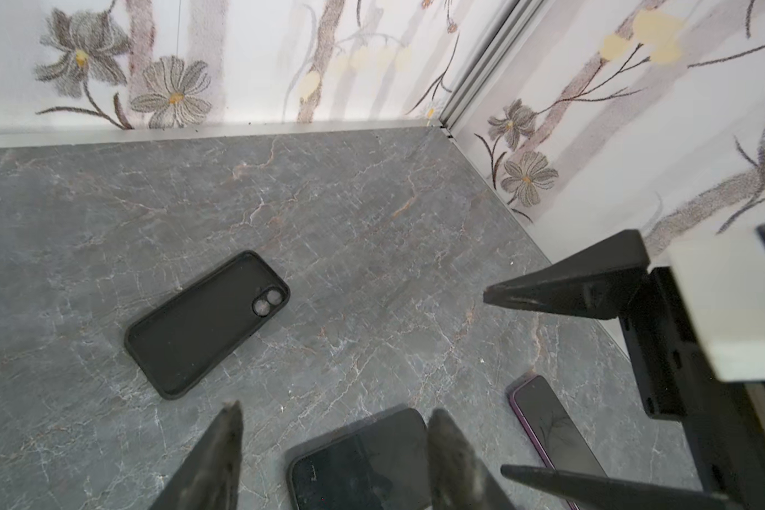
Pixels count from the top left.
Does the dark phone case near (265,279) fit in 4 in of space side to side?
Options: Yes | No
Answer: Yes
